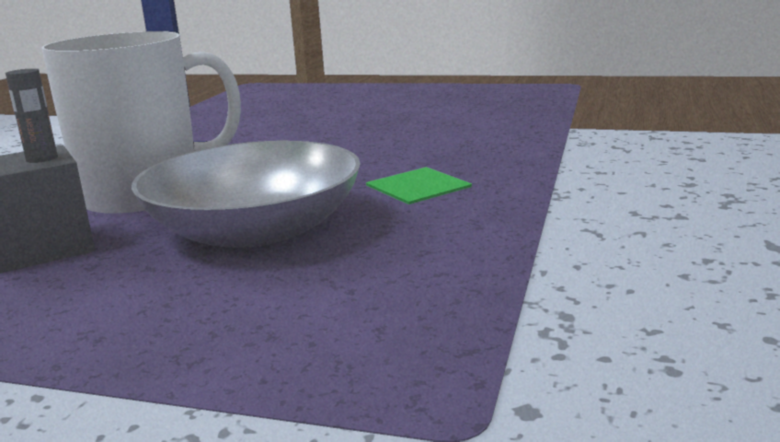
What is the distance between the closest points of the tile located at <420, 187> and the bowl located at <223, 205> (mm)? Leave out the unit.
45

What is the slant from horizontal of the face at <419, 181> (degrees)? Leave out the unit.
0

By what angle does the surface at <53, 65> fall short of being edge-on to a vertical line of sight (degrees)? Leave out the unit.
1

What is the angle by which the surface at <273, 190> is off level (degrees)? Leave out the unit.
37

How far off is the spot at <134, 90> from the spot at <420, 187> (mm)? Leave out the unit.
216

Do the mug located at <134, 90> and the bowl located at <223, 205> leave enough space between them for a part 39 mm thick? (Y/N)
N

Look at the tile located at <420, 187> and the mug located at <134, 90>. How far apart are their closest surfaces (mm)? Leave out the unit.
119

